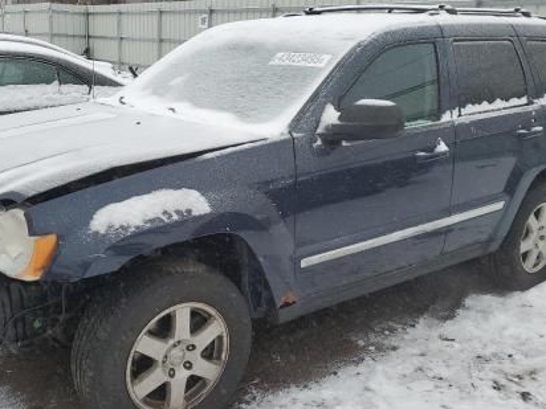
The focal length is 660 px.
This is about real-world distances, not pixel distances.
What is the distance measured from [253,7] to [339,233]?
14581mm

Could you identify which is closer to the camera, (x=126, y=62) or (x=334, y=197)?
(x=334, y=197)

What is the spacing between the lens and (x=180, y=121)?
325cm

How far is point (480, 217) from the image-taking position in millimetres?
3981

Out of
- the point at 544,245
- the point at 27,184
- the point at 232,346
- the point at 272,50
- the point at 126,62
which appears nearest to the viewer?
the point at 27,184

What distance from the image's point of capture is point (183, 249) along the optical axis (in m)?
2.83

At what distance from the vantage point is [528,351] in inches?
145

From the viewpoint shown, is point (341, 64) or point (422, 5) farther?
point (422, 5)

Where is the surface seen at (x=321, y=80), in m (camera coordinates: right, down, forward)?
(0.23, -0.59, 3.15)

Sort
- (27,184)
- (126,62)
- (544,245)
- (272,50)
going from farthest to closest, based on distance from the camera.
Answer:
(126,62) → (544,245) → (272,50) → (27,184)

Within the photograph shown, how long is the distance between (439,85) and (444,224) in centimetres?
77

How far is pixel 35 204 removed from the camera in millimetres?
2347

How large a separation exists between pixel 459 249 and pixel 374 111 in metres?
1.40

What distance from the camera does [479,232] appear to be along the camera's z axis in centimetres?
404

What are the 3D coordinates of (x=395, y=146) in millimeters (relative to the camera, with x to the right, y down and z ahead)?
(619, -295, 3369)

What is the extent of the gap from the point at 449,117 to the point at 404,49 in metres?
0.47

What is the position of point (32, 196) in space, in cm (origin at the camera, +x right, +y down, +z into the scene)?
(-87, -3, 234)

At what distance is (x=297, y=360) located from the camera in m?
3.53

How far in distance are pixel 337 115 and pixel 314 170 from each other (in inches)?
11.3

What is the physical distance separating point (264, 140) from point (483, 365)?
1.71m

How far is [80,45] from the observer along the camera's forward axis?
2389cm

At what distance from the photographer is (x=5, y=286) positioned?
245 centimetres

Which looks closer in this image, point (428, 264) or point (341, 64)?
point (341, 64)
